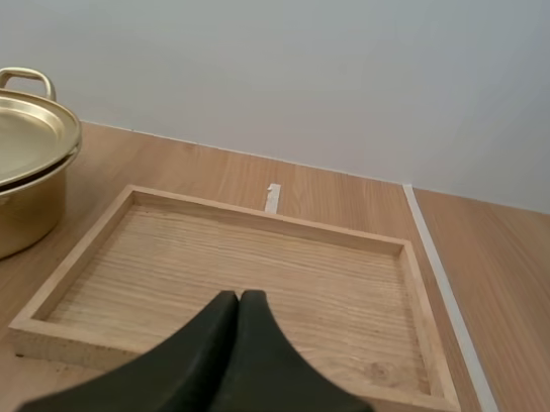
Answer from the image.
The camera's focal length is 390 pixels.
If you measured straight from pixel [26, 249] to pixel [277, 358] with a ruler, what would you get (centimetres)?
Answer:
approx. 30 cm
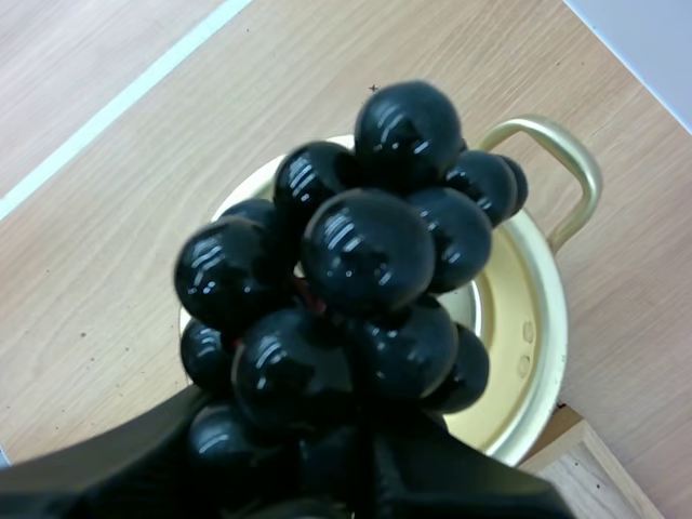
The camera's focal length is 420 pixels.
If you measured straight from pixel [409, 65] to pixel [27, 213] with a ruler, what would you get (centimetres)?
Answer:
approx. 27 cm
